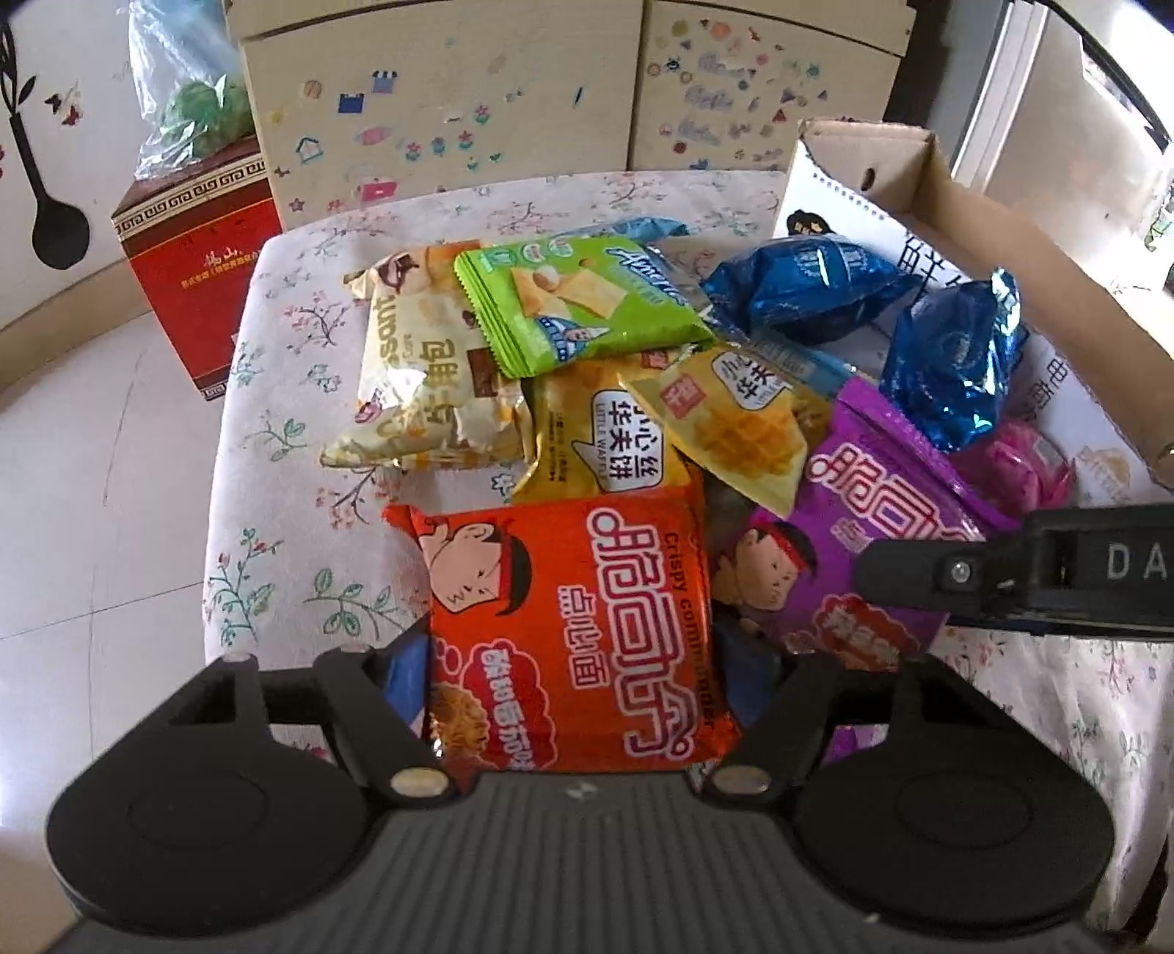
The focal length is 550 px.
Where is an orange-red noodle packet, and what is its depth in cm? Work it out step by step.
Pixel: (572, 657)
Opposite edges: (434, 651), (708, 624)
Apparent size = √((708 − 434)² + (651 − 624)²) = 275 px
Physical size ≈ 6.8 cm
Depth = focal length × physical size ÷ apparent size = 550 × 6.8 ÷ 275 = 13.6 cm
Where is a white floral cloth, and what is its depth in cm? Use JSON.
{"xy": [307, 571], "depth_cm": 17.5}
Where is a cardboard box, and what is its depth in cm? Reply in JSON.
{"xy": [193, 230], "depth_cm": 41.5}
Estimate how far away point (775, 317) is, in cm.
20.9
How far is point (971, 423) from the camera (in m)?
0.17
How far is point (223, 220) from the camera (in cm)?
42.6
